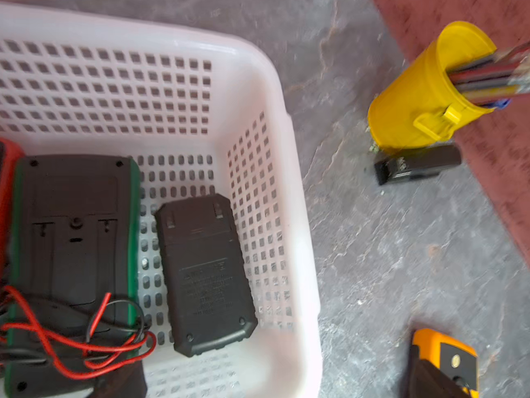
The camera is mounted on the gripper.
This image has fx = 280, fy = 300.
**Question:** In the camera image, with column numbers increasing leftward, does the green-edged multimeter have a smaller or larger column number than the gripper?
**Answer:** larger

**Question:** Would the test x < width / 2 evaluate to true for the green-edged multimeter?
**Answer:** yes

